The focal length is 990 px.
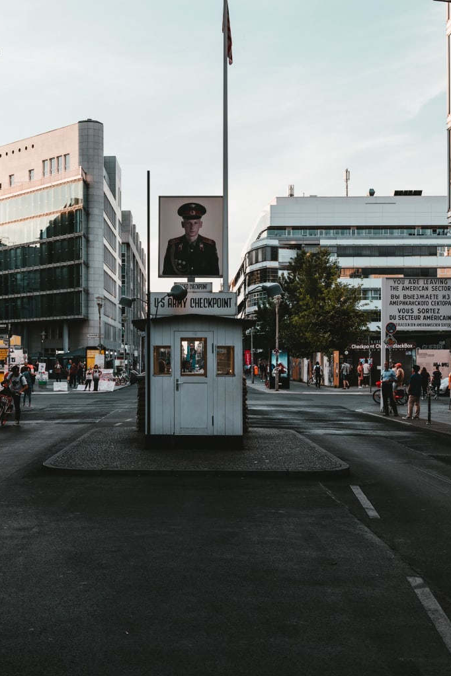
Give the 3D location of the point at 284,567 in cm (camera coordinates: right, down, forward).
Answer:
(51, 201, 887)

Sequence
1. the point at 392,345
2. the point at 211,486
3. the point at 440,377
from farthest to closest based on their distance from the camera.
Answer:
the point at 440,377 > the point at 392,345 > the point at 211,486

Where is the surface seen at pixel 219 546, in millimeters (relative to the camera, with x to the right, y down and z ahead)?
(-62, 2014, 9777)

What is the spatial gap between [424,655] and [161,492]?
7819 millimetres

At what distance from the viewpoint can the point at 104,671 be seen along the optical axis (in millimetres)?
5856

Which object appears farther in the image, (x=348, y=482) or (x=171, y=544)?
(x=348, y=482)

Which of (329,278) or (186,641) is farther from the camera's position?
(329,278)

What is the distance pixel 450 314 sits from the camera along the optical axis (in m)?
34.8

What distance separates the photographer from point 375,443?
23.4 m

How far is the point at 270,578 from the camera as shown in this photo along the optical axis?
8388mm

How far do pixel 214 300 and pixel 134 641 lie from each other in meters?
13.6

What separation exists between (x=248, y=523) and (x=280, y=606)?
3.75 meters

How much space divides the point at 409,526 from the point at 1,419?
768 inches

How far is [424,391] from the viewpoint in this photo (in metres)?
50.4

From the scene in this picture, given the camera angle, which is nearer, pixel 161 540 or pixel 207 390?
pixel 161 540

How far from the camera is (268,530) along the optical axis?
35.4 feet

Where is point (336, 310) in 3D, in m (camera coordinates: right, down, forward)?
(8.01, -2.02, 71.29)

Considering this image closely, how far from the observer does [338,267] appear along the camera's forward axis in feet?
250

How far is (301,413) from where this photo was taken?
35.9 metres

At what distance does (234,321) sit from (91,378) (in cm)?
4544

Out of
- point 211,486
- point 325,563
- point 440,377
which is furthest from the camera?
point 440,377

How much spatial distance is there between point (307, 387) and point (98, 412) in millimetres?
38011

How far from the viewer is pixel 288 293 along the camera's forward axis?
7778 cm
